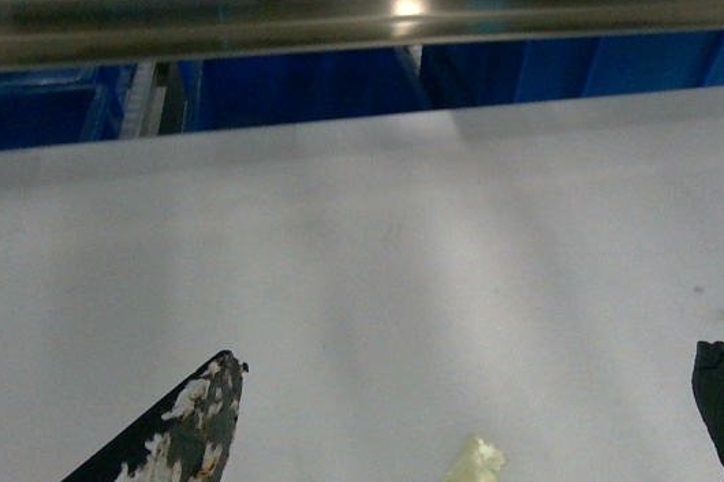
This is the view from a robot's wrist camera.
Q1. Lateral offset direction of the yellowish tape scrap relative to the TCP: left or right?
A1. right

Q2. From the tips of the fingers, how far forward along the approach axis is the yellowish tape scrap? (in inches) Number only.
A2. 3.1

